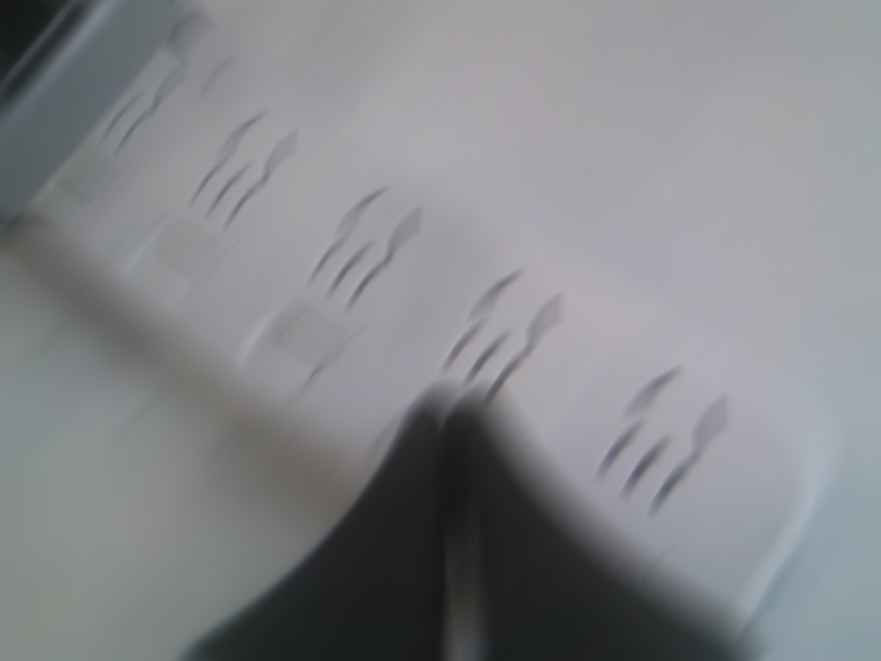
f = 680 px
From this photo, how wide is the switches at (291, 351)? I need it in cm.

Approximately 1.1 cm.

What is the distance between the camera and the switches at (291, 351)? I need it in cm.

Its depth is about 16.5 cm.

